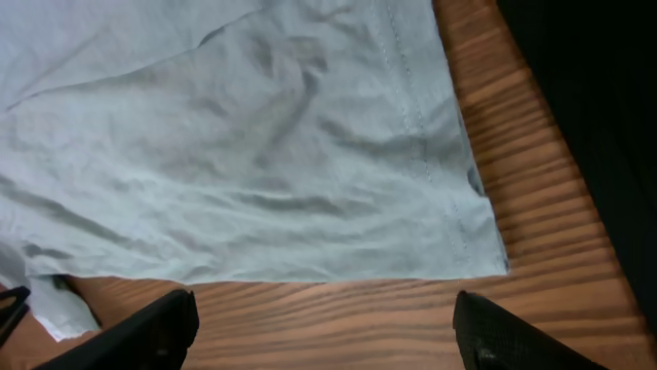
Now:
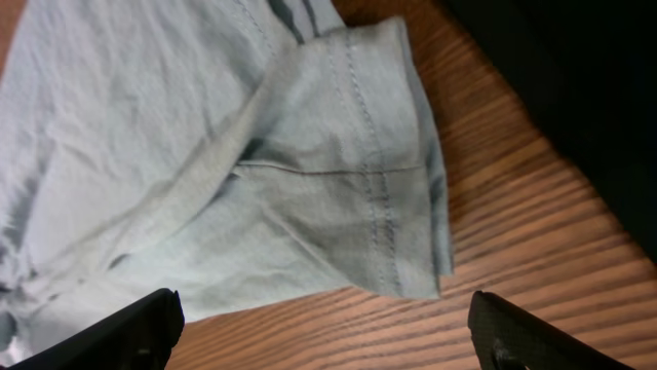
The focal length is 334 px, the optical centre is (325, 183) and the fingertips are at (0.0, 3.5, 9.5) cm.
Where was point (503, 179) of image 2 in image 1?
[482, 105]
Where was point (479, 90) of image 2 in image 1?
[476, 21]
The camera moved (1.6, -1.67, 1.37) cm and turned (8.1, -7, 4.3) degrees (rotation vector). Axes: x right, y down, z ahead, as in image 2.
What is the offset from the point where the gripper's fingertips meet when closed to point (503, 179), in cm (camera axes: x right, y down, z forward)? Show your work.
Same point in image 1: (482, 105)
Lens distortion: small
Without the rotation = (482, 105) rotated by (-8.1, 7, -4.3) degrees = (525, 137)
Shift in y = 137 − 179 = -42 px
Pixels from centre = 137 − 183 = -46 px
Depth = (focal length × move down − pixels from centre × move ahead) ÷ shift = (334 × (-1.67) − (-46) × 1.37) ÷ (-42) = (-557.78 − (-63.02)) ÷ (-42) = -494.76 ÷ (-42) = 11.8 cm
Right of the camera = (x − centre x) × depth ÷ focal length = (503 − 325) × 11.8 ÷ 334 = 6.3 cm
Down from the camera = (y − centre y) × depth ÷ focal length = (179 − 183) × 11.8 ÷ 334 = -0.1 cm
From the fingertips = (right, down, depth) − fingertips = (6.3, -0.1, 11.8) − (0.0, 3.5, 9.5) = (6.3, -3.6, 2.3) cm
Would closing now pinch that exact spot? no
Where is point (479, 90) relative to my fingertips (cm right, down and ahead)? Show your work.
Same point in image 1: (476, 21)
Lens distortion: small
Without the rotation = (476, 21) rotated by (-8.1, 7, -4.3) degrees = (506, 56)
Shift in y = 56 − 90 = -34 px
Pixels from centre = 56 − 183 = -127 px
Depth = (focal length × move down − pixels from centre × move ahead) ÷ shift = (334 × (-1.67) − (-127) × 1.37) ÷ (-34) = (-557.78 − (-173.99)) ÷ (-34) = -383.79 ÷ (-34) = 11.3 cm
Right of the camera = (x − centre x) × depth ÷ focal length = (479 − 325) × 11.3 ÷ 334 = 5.2 cm
Down from the camera = (y − centre y) × depth ÷ focal length = (90 − 183) × 11.3 ÷ 334 = -3.1 cm
From the fingertips = (right, down, depth) − fingertips = (5.2, -3.1, 11.3) − (0.0, 3.5, 9.5) = (5.2, -6.6, 1.8) cm
Would closing now pinch that exact spot? no
